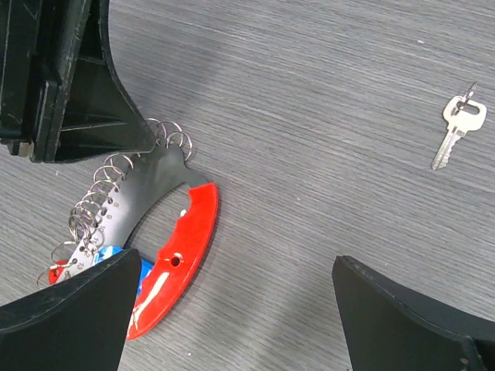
**From the camera's view, can you rule out the silver key at (464,122) being to the right of the red curved tag at (180,256)?**
no

**If this photo were rotated 90 degrees counterclockwise, would the red curved tag at (180,256) end up below or above the silver key at (464,122)?**
below

**If this photo were turned upside down, which would then appear lower in it: the silver key at (464,122) or the red curved tag at (180,256)?**
the silver key

